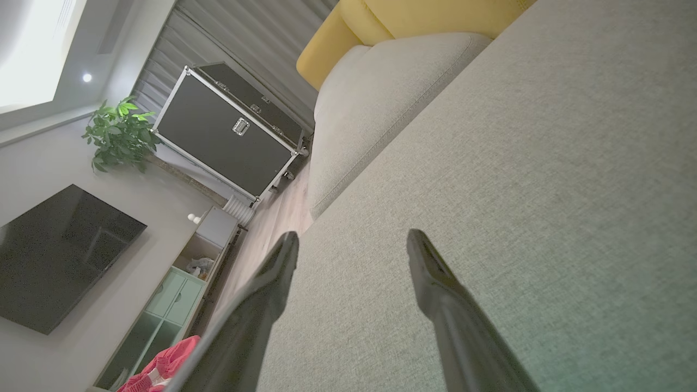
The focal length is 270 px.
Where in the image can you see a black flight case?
(228, 130)

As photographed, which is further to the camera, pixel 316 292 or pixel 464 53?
pixel 464 53

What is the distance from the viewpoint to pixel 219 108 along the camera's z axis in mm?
2404

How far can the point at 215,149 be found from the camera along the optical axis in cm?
259.7

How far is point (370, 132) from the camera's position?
2.012 feet

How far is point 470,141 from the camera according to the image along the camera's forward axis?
0.248 meters

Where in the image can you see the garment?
(163, 368)

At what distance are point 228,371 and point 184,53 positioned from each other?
4.113 m

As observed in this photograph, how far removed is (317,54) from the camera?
2.485 metres

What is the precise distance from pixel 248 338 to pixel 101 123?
3.836 metres

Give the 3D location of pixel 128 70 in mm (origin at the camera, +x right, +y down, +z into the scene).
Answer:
(-2646, -1775, 3103)

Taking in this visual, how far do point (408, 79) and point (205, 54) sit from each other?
138.96 inches

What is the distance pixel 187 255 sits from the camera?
2.754 m

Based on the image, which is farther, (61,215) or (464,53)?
(61,215)

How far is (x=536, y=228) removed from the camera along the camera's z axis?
158 millimetres

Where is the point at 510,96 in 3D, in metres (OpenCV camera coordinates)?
(0.148, -0.112, 0.243)

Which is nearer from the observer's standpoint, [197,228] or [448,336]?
[448,336]

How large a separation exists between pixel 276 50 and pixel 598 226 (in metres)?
3.756

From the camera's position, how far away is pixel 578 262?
13.4 cm
